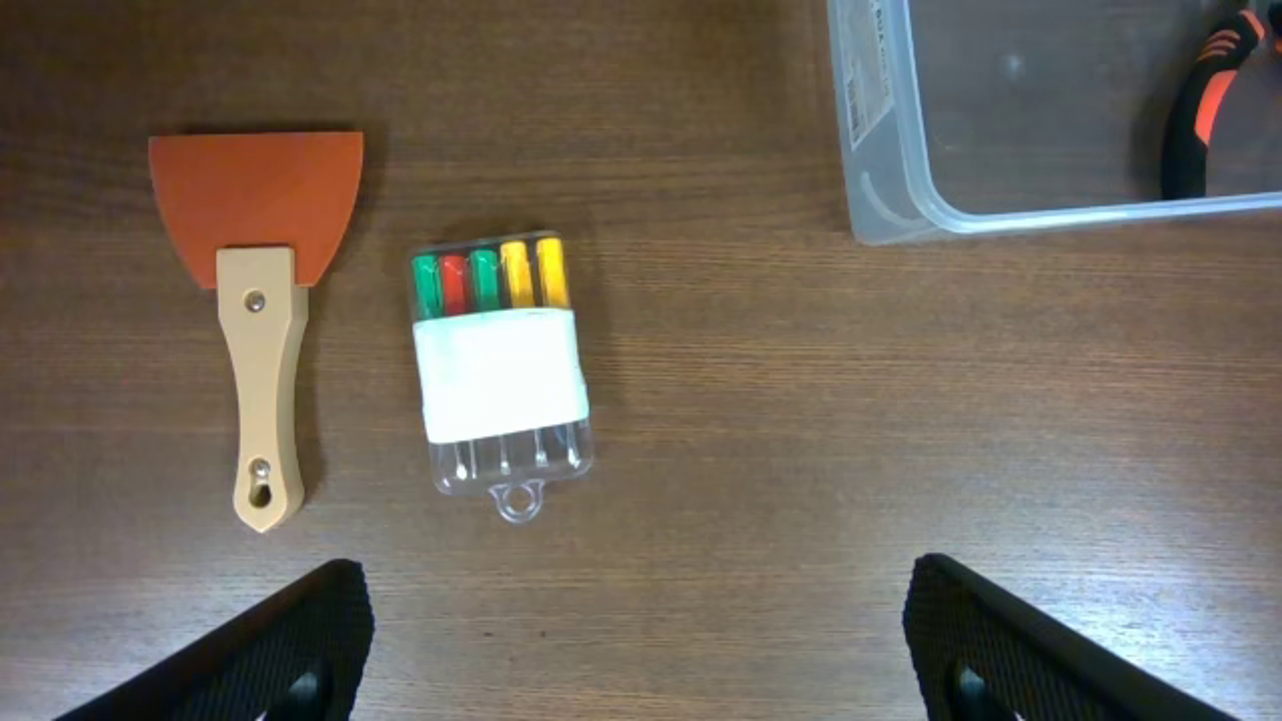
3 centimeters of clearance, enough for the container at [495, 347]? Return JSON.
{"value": false}
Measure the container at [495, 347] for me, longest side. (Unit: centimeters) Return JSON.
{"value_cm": 13.2}
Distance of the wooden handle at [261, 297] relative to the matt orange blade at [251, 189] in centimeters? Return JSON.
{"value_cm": 4.9}
